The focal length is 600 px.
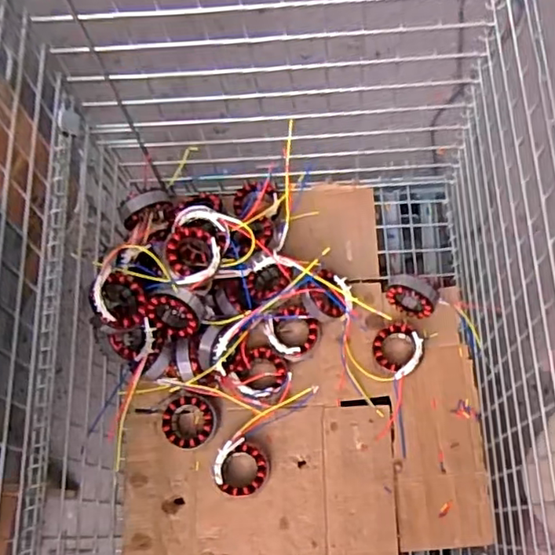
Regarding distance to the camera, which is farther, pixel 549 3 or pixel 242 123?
pixel 549 3

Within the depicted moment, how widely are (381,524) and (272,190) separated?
601 millimetres

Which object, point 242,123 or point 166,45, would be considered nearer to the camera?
point 166,45

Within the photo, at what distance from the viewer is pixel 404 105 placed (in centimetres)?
93.8

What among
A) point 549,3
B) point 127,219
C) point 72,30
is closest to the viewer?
point 72,30

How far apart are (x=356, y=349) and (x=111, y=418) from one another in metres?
0.402

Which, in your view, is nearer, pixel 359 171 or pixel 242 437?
pixel 242 437

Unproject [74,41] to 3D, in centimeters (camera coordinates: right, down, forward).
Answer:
(-24.7, -28.4, 83.5)

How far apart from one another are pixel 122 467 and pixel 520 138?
741mm

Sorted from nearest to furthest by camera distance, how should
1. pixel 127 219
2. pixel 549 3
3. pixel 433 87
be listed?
pixel 433 87, pixel 127 219, pixel 549 3

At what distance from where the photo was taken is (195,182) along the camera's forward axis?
1.106m

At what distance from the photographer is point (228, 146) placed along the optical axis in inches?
39.89

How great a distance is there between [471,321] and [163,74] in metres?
0.575

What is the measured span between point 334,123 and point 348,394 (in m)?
0.427

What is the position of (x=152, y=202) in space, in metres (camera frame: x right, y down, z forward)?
(-0.200, -0.115, 1.042)

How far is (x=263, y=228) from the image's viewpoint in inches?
39.85

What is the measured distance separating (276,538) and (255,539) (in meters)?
0.033

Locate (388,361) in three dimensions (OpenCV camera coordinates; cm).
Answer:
(18.5, 14.1, 97.2)

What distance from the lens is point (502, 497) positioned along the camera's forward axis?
0.797m

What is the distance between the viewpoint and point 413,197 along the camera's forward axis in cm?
111.2

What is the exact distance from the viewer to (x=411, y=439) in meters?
0.922

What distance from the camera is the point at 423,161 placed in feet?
3.479

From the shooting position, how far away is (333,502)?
900 mm
